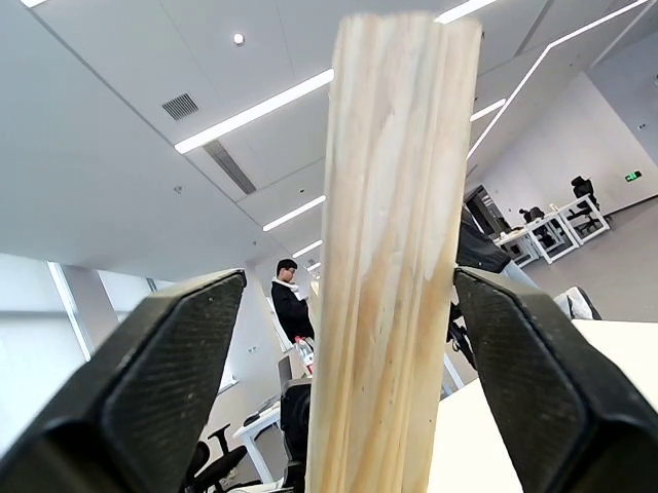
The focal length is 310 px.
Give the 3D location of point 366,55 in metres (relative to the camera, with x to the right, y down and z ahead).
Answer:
(0.008, -0.063, 0.095)

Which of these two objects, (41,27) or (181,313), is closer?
(181,313)

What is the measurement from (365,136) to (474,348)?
2.81 inches

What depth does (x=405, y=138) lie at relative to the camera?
9.9cm

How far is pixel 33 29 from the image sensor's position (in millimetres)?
1336

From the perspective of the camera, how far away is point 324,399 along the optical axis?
100mm

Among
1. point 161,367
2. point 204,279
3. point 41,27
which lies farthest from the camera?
point 41,27

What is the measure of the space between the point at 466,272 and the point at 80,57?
219.5 centimetres

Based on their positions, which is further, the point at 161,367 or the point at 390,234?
the point at 390,234

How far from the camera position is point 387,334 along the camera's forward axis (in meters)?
0.099

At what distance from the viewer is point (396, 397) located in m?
0.101

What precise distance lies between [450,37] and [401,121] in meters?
0.031

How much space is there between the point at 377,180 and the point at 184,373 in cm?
7.4

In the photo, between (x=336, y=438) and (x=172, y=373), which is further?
(x=336, y=438)

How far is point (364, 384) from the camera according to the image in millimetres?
99

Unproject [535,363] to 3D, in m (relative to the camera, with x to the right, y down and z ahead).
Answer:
(0.037, 0.020, 0.060)

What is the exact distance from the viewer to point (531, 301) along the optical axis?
0.067 meters

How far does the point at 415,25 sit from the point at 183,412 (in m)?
0.123

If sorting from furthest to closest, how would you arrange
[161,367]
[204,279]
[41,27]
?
[41,27] → [204,279] → [161,367]

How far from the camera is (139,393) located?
0.054 metres

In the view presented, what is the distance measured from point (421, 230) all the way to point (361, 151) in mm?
31

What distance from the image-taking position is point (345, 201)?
3.82 inches

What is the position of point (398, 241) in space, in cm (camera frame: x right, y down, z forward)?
(1.9, -0.6, 9.9)
